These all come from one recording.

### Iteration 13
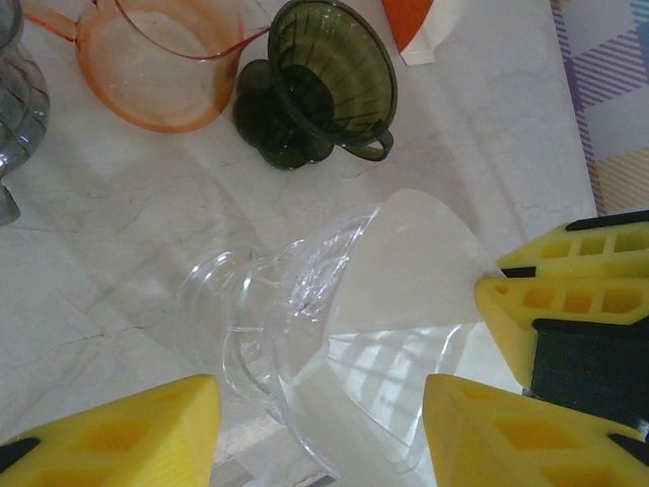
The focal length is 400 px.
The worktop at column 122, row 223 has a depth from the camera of 26.4 cm.

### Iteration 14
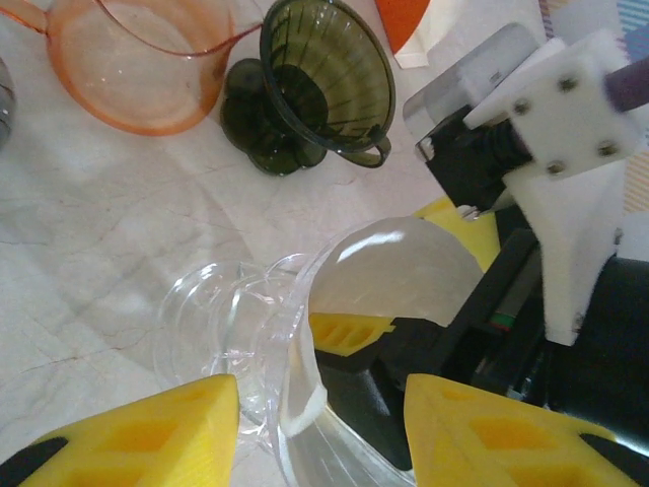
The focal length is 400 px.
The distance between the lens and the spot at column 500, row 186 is 9.6 cm.
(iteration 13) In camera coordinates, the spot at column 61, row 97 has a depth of 25.4 cm.
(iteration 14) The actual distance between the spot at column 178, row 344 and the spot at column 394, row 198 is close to 23.4 cm.
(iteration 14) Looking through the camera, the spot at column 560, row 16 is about 64.6 cm away.
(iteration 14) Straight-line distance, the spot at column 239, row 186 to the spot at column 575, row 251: 23.7 cm.
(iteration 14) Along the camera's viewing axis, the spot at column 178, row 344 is 25.9 cm out.
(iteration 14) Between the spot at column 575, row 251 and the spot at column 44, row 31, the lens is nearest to the spot at column 575, row 251.
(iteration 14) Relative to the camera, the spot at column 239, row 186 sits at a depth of 29.6 cm.
